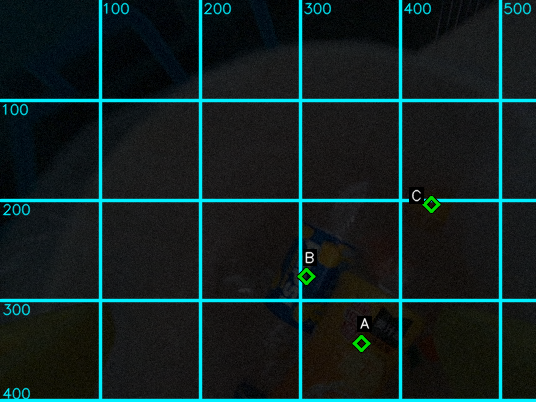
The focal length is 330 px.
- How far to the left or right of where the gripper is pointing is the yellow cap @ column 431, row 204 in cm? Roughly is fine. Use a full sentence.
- The lateral shift required before the jaws line up with the yellow cap @ column 431, row 204 is 11 cm to the right.
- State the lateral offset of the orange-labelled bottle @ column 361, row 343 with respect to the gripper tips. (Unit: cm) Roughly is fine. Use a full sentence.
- Measured sideways from the fingers, the position of the orange-labelled bottle @ column 361, row 343 is 6 cm to the right.
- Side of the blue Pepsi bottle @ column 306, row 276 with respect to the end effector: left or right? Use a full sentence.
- Relative to the gripper, the blue Pepsi bottle @ column 306, row 276 is on the right.
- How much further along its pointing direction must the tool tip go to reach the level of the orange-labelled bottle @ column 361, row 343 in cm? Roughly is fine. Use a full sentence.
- The remaining forward travel before the fingers are even with the orange-labelled bottle @ column 361, row 343 is 8 cm.
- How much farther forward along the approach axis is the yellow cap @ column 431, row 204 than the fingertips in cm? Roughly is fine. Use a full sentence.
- The forward offset of the yellow cap @ column 431, row 204 from the gripper's fingertips along the gripper's axis is 13 cm.
